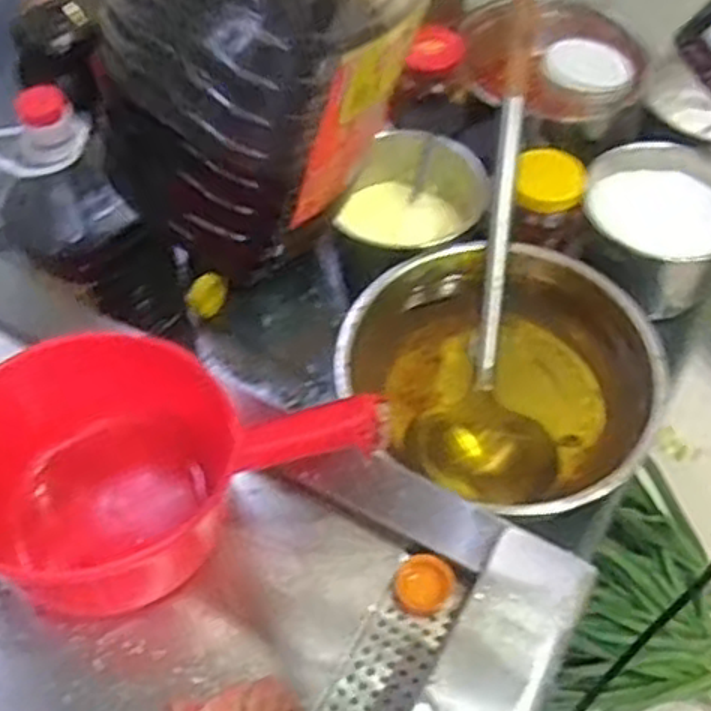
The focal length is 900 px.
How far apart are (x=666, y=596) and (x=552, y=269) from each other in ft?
2.391

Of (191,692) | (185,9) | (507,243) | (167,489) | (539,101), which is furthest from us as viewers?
(539,101)

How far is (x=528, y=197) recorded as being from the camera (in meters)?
0.864

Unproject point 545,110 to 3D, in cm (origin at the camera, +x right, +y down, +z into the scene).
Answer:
(19.8, -25.6, 92.4)

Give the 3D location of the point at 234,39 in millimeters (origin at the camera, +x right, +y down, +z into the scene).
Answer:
(-55, -146, 413)

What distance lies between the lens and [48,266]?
776 mm

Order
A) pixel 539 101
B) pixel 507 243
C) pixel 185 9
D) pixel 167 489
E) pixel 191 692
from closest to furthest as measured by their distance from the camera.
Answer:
pixel 185 9 < pixel 191 692 < pixel 167 489 < pixel 507 243 < pixel 539 101

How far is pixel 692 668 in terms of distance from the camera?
134.8 centimetres

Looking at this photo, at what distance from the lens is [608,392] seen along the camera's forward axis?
32.50 inches

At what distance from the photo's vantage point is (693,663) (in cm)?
134.9

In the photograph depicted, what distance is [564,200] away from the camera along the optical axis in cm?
85.4

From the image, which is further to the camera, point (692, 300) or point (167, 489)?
point (692, 300)

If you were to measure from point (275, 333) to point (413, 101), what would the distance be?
29.8cm

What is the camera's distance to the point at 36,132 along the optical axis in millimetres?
703

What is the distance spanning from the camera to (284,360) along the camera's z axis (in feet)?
3.227

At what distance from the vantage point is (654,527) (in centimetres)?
139.4

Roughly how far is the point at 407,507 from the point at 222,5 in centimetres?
39.2

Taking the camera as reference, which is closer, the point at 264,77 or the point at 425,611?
the point at 264,77

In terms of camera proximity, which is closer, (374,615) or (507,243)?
(374,615)

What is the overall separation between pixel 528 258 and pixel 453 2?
425 millimetres

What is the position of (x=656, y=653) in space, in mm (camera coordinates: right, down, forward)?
(456, 450, 1349)

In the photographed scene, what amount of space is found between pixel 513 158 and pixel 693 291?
272mm

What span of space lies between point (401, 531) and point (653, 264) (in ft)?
1.290
